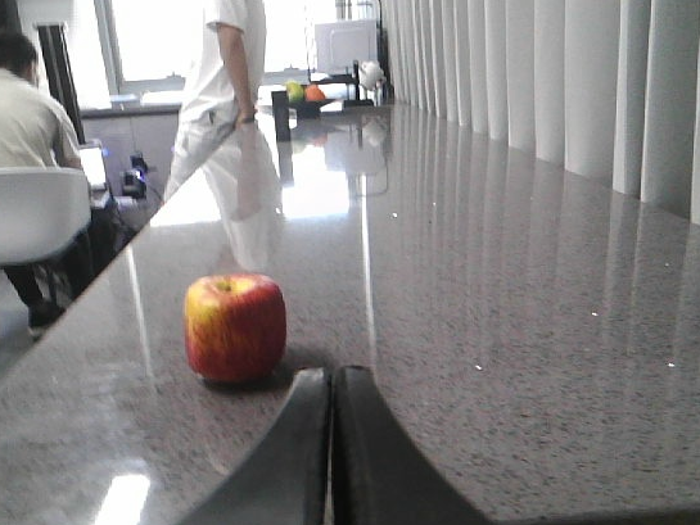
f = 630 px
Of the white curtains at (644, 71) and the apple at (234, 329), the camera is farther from the white curtains.
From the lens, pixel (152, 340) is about 50.9 cm away.
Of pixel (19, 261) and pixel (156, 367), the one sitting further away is pixel (19, 261).
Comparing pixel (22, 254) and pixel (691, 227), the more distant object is pixel (22, 254).
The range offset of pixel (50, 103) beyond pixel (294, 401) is 233.5 cm.
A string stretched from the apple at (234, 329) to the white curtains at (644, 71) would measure 69.7 cm.
